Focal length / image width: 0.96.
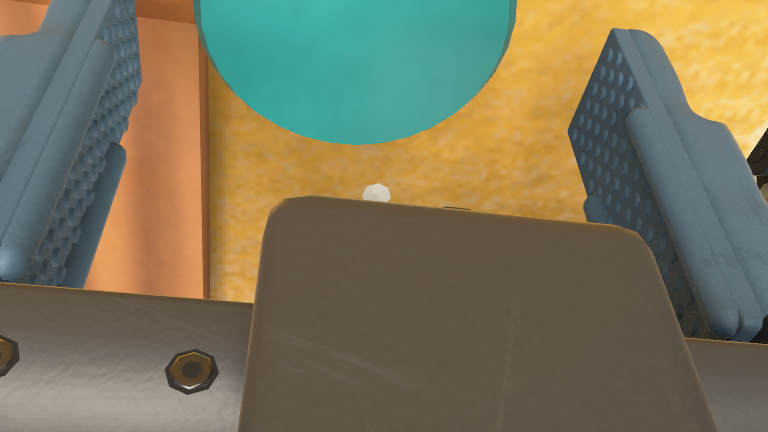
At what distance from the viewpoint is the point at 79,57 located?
115mm

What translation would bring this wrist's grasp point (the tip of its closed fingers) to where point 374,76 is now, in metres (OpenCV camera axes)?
(0.001, 0.004, 0.002)

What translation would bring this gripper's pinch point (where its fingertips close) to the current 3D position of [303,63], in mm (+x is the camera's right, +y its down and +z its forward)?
(-14, 2, -1)

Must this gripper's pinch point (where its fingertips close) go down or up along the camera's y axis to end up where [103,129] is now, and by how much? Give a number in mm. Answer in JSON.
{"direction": "down", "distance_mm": 19}

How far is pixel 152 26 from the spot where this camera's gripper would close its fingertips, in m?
0.072

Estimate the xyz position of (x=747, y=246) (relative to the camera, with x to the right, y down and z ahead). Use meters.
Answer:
(0.053, 0.004, 0.108)

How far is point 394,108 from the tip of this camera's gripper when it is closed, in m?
0.014

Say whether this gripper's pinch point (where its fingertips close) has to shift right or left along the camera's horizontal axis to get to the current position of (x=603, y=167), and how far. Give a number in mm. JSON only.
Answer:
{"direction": "right", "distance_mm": 47}

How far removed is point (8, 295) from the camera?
0.233ft

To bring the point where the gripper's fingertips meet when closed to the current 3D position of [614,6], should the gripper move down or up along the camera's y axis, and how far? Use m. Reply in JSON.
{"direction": "up", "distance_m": 0.027}

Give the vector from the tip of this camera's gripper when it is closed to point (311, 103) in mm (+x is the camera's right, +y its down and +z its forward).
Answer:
(-13, 9, 7)

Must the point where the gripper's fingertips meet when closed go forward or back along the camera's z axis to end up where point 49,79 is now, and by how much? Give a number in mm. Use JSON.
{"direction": "back", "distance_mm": 45}

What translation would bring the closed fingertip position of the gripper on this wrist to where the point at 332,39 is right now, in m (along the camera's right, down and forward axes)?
(-0.008, -0.002, -0.006)

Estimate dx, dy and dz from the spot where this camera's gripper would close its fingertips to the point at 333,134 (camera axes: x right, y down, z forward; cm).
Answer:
(-0.9, 1.5, 1.4)

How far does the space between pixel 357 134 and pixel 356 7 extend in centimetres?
3.3

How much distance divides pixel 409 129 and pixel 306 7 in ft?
0.125

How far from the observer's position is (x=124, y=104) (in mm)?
141

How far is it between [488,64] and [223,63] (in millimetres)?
56

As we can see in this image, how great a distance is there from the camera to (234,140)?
0.245m

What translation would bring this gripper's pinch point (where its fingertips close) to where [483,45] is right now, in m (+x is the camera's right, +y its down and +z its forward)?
(0.023, -0.001, -0.002)
